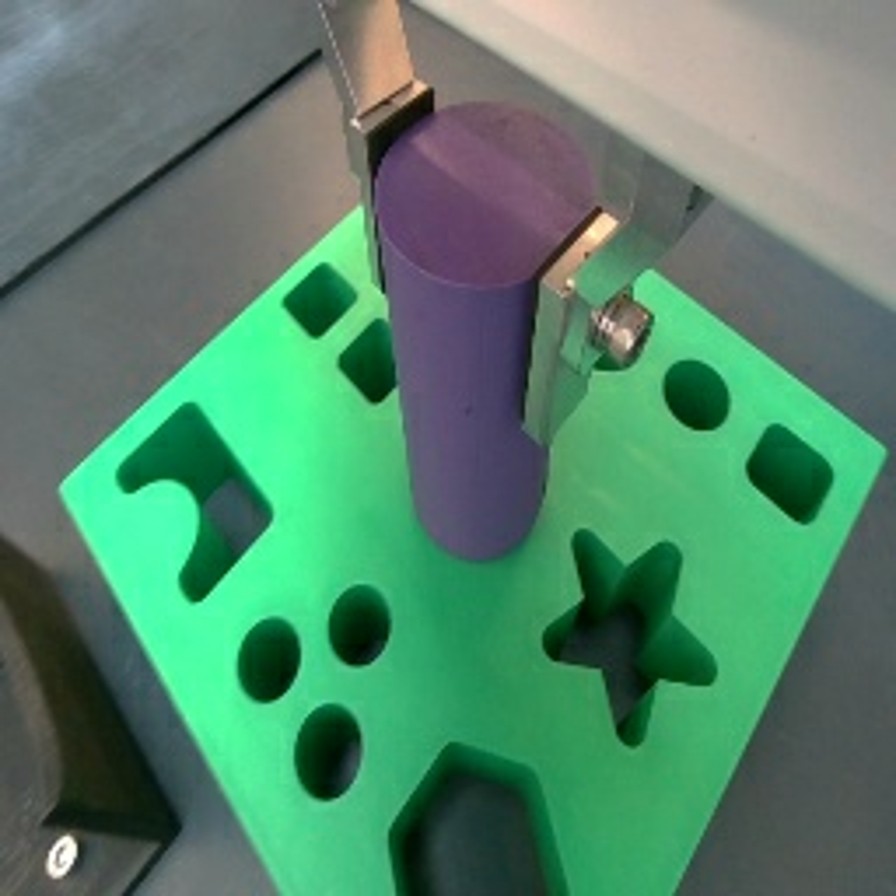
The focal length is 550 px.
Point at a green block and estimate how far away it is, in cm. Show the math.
Pixel: (701, 498)
Endpoints: (135, 419), (754, 722)
Size in the image = sqrt((754 - 135)^2 + (722 - 419)^2) = 689 px
Actual size: about 24.5 cm
Distance = focal length * actual size / size in the image = 550 * 24.5 / 689 = 19.6 cm
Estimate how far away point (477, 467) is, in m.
0.156
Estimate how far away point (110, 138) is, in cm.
35.1
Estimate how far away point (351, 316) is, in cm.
24.4
